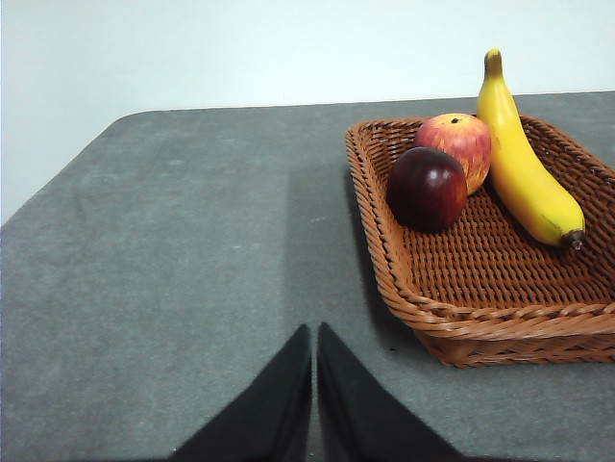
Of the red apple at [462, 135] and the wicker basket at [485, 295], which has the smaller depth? wicker basket
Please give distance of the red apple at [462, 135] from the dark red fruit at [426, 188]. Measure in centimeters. 7.1
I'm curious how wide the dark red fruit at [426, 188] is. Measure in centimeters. 6.2
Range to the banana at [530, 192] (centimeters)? 33.5
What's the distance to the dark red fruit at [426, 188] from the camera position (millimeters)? 330
